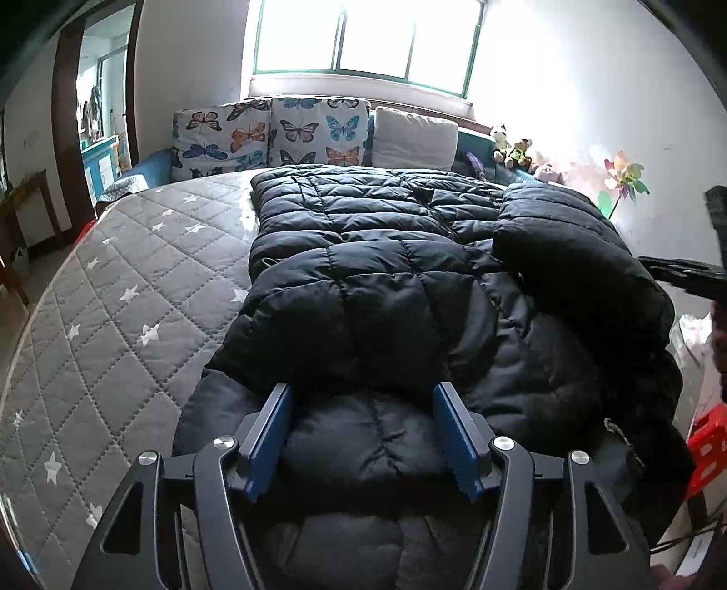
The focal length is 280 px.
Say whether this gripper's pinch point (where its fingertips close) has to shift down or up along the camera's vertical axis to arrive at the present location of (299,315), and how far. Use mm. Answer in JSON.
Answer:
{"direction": "up", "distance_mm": 34}

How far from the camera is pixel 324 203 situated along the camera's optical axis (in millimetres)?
282

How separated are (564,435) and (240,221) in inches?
15.01

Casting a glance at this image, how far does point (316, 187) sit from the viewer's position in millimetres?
317

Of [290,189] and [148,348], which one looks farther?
[290,189]

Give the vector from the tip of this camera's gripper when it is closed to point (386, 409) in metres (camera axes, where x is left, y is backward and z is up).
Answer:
(-0.012, 0.004, -0.011)

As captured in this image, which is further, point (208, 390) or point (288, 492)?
point (208, 390)

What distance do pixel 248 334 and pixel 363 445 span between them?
80mm

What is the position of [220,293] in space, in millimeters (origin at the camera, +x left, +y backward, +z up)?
(122, -219, 17)

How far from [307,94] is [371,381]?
8.305 feet

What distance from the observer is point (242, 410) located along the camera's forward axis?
0.399 ft

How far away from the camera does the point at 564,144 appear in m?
1.342

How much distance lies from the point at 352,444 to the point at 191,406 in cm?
8.3

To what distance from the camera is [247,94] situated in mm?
1547

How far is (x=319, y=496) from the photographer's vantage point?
10.0cm

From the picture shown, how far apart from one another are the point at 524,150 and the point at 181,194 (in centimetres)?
232.3

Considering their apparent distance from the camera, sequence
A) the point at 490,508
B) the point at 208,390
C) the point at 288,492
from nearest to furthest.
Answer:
the point at 490,508 < the point at 288,492 < the point at 208,390

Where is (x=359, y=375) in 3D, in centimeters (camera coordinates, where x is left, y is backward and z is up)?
(0.1, -13.6, -3.1)

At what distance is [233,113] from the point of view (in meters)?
1.181

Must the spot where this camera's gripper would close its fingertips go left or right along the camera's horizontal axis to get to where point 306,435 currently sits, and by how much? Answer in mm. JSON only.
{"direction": "left", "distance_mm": 24}

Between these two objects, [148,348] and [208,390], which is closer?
[208,390]

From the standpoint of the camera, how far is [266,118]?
4.169 ft

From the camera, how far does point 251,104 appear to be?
1191mm

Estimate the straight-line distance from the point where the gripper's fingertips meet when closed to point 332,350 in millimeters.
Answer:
22

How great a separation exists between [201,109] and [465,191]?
1656 millimetres

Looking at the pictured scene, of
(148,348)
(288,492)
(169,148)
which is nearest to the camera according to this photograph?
(288,492)

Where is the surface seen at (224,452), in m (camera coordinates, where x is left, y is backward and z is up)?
(0.040, -0.068, -0.041)
